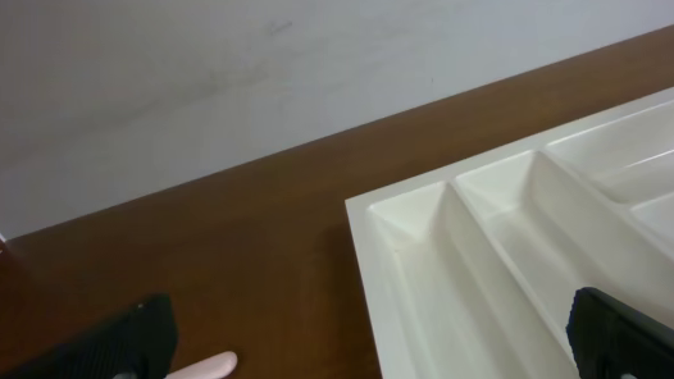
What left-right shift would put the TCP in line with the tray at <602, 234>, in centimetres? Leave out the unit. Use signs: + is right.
15.6
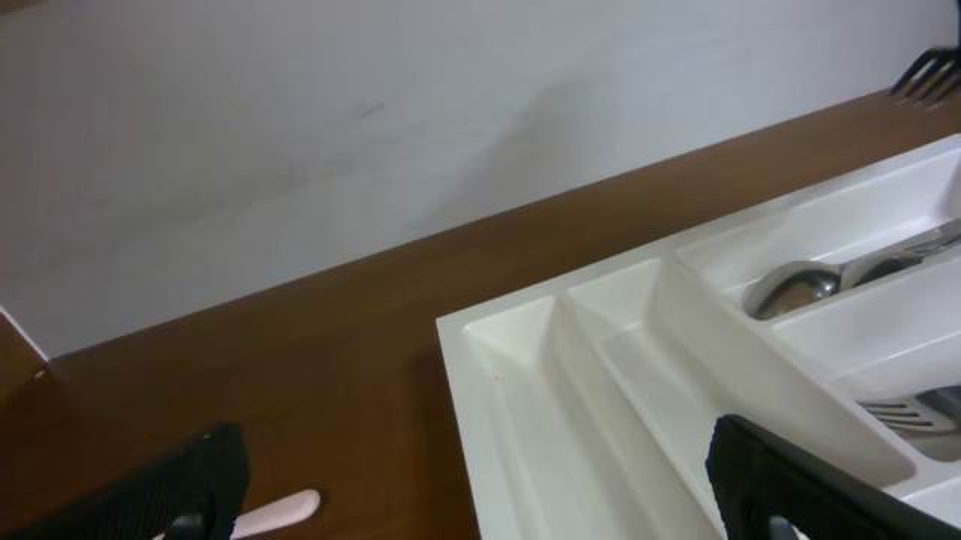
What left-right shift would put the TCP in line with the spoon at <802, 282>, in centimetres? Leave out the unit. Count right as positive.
22.8
